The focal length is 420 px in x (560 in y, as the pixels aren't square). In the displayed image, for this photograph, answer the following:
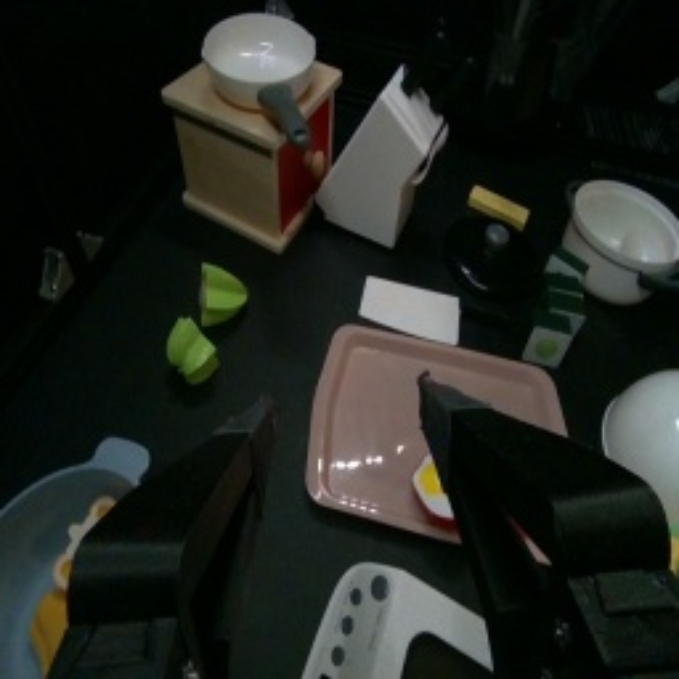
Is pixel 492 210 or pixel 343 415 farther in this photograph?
pixel 492 210

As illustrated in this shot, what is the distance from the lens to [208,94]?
50.6cm

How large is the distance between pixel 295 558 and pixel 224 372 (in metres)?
0.173

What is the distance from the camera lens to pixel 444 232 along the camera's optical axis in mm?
582

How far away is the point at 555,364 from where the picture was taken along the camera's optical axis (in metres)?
0.448

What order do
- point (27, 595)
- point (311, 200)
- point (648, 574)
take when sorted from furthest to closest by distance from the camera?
point (311, 200) → point (27, 595) → point (648, 574)

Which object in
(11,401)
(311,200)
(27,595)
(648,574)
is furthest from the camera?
(311,200)

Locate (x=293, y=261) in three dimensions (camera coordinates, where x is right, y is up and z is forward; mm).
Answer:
(-62, 79, 538)

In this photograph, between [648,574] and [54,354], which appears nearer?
[648,574]

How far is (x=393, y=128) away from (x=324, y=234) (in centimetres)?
14.6

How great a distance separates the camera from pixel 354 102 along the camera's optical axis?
775 millimetres

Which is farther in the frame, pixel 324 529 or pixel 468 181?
pixel 468 181

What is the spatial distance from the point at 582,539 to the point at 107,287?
54.5 centimetres

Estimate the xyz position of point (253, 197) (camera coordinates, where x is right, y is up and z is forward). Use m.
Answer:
(-0.111, 0.138, 0.527)

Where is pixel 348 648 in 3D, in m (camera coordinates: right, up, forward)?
(0.005, -0.139, 0.250)

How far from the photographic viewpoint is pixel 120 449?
32.6cm

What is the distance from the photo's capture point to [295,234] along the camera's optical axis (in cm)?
56.6

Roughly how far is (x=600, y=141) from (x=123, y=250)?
779 millimetres

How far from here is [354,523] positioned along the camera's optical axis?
0.354m

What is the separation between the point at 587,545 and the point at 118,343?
484 millimetres

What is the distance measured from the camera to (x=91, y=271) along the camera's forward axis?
498 millimetres

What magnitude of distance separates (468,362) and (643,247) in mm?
277

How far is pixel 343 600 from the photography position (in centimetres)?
26.7
